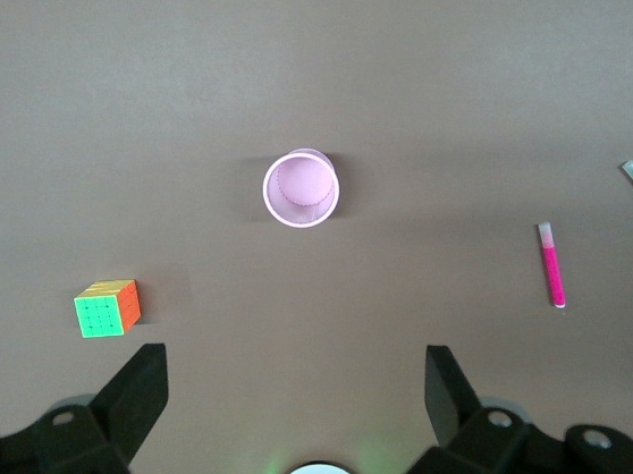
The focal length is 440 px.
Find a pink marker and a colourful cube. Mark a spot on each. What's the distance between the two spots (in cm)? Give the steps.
Pink marker: at (546, 235), depth ≈ 62.3 cm
Colourful cube: at (108, 309), depth ≈ 60.2 cm
Offset across the image ≈ 62.2 cm
Depth offset = 62.3 − 60.2 = 2.1 cm
Total distance = √(offset across the image² + depth offset²) = √(62.2² + 2.1²) = 62.2 cm
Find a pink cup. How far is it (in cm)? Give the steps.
Pixel: (302, 182)
Edges: (301, 149), (301, 227)
Size in the image = 227 − 149 = 78 px
True size ≈ 9.7 cm
Distance from the camera = focal length × true size ÷ size in the image = 440 × 9.7 ÷ 78 = 54.7 cm
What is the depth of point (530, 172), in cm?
61.0
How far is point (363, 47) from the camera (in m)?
0.580
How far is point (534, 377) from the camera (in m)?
0.673
